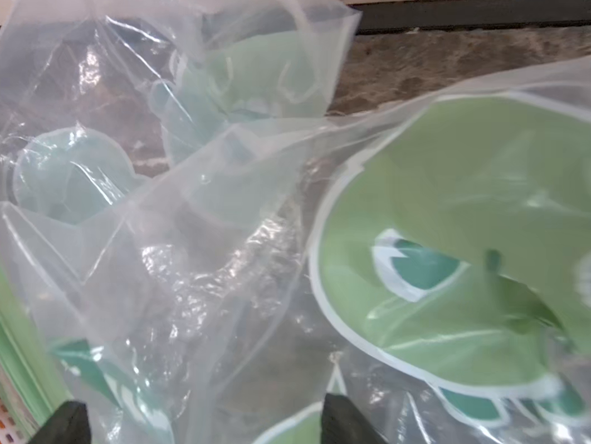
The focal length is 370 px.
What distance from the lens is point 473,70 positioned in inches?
11.19

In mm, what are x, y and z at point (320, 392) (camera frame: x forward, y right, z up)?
(245, 12, -98)

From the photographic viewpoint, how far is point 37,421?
0.187 meters

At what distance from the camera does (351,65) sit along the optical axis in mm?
284

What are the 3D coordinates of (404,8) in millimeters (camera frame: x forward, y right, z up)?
(304, 78, 150)

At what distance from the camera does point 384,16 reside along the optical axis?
11.85 inches

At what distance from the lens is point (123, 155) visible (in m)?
0.269

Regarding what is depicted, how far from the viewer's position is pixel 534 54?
0.285 m

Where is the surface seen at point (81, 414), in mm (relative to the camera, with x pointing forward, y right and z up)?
(84, -52, -44)

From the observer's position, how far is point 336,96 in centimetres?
28.0

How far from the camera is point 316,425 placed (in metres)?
0.231

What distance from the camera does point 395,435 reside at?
244 mm
